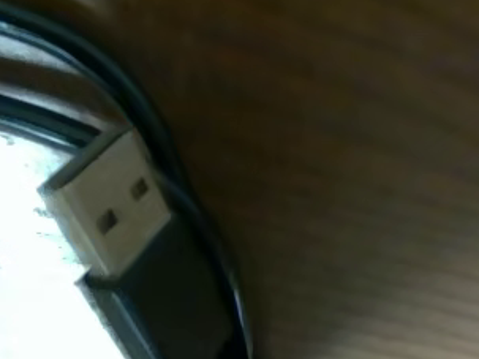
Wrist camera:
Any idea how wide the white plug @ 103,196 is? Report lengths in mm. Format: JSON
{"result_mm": 14}
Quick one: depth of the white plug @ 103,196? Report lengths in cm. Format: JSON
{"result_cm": 6.5}
